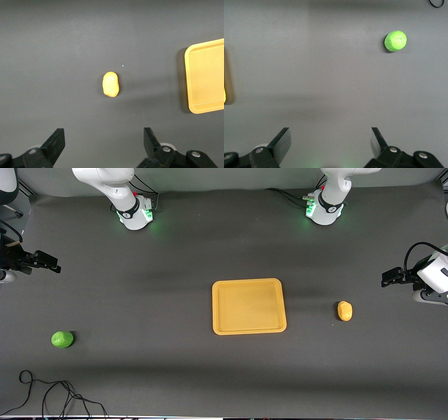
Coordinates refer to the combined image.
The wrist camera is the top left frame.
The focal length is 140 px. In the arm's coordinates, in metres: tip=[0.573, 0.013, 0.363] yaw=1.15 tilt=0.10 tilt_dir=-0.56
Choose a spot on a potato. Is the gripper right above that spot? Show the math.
Potato: at (111, 84)
Where the gripper would land: (111, 86)
Offset right in the picture ~ -0.001 m
Offset up in the picture ~ 0.004 m
Picture right, in the arm's axes = (cos(yaw), sin(yaw)) = (cos(1.15), sin(1.15)) = (0.408, 0.913)
Picture up, in the arm's axes = (-sin(yaw), cos(yaw)) = (-0.913, 0.408)
Move = offset right * picture right + offset up * picture up = -0.001 * (0.408, 0.913) + 0.004 * (-0.913, 0.408) = (-0.004, 0.001) m
Goal = tip + move = (0.573, 0.013) + (-0.004, 0.001) = (0.569, 0.014) m
Distance to move = sqrt((-0.004)**2 + 0.001**2) = 0.004 m
Lined up (within 0.02 m)? 0.004 < 0.02, so yes
